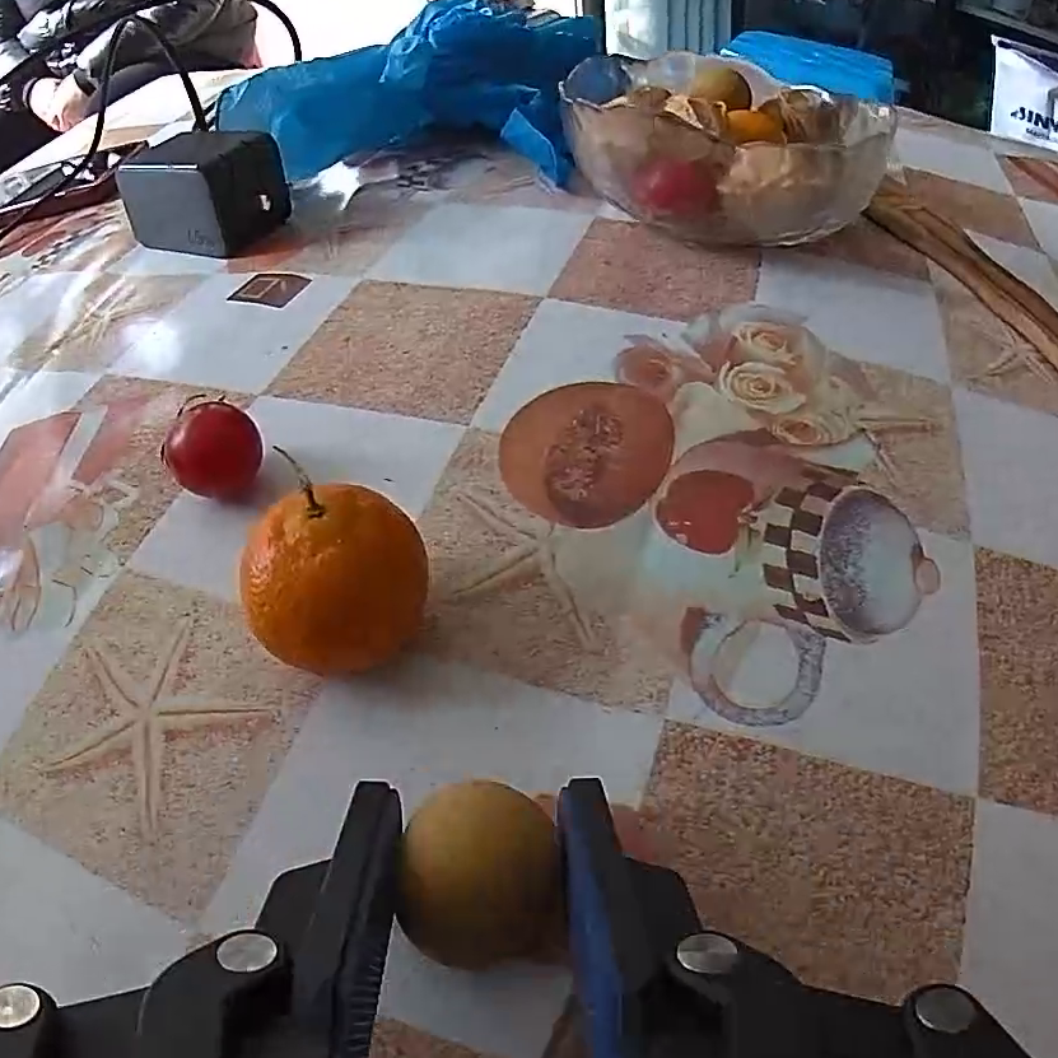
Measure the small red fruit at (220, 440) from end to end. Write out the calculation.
Physical span ≈ 2.3 cm
Opposite edges: (194, 494), (237, 406)
Span in the image = √((237 − 194)² + (494 − 406)²) = 98 px
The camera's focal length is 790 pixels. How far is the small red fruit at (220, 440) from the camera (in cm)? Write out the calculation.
Distance from the camera = focal length × physical span ÷ span in the image = 790 × 2.3 ÷ 98 = 18.5 cm
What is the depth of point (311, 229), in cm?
27.3
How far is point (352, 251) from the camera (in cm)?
25.8
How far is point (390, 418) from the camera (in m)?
0.197
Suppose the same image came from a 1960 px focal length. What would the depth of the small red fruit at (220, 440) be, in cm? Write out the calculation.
Distance from the camera = focal length × physical span ÷ span in the image = 1960 × 2.3 ÷ 98 = 46.0 cm
